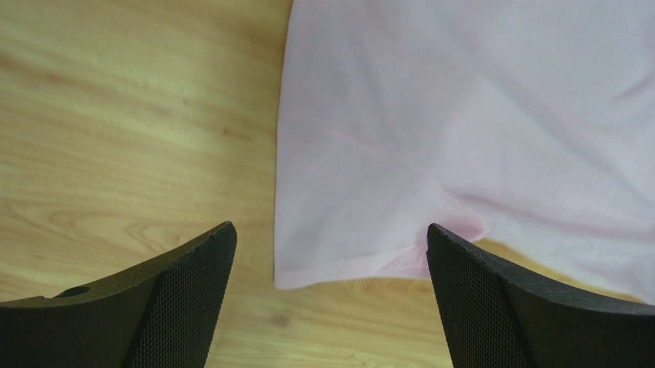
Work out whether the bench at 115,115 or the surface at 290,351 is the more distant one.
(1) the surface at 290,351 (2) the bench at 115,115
(1) the surface at 290,351
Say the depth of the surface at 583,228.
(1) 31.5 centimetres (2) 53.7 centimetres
(1) 31.5 centimetres
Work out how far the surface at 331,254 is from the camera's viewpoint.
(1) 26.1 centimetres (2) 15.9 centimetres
(1) 26.1 centimetres
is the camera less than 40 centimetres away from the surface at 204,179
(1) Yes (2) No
(1) Yes
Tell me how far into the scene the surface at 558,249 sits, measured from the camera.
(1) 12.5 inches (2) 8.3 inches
(1) 12.5 inches
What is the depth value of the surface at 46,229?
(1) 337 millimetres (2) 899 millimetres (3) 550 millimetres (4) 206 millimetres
(4) 206 millimetres
